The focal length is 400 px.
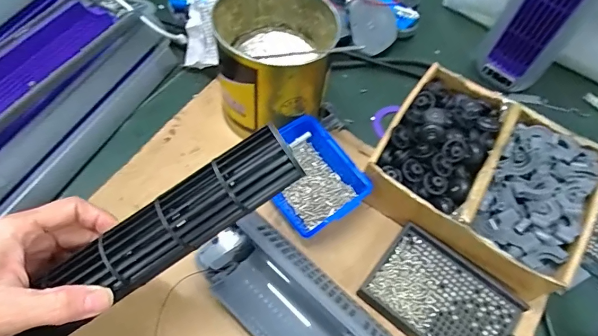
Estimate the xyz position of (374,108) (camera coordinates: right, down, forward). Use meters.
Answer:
(0.095, -0.075, 0.500)

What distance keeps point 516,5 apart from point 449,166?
0.217 meters

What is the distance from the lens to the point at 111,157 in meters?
0.444

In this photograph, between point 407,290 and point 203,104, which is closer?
point 407,290

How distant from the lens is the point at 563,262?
341 mm

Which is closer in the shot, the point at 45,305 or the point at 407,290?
the point at 45,305

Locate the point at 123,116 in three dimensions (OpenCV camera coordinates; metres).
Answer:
(-0.191, -0.056, 0.448)

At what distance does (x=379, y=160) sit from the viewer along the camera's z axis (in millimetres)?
390

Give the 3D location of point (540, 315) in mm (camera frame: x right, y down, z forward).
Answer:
(234, 142, 375)

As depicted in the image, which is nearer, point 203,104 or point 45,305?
point 45,305

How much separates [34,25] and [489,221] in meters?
0.484

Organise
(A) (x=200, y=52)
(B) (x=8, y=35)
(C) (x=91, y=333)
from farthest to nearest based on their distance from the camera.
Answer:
(A) (x=200, y=52) > (B) (x=8, y=35) > (C) (x=91, y=333)

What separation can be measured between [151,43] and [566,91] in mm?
552

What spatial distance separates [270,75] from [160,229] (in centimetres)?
22.6

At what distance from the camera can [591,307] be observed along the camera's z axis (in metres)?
0.382

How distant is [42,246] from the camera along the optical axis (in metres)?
0.274

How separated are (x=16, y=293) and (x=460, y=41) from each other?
62.1 centimetres

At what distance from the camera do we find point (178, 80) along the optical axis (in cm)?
49.5

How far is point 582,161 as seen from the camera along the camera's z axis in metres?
0.384

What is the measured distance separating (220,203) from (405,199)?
209 millimetres

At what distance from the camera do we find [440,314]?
36.3 centimetres

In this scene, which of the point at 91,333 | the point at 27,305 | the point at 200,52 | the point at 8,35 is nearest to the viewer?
the point at 27,305

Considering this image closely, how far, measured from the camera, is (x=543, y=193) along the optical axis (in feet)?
1.190
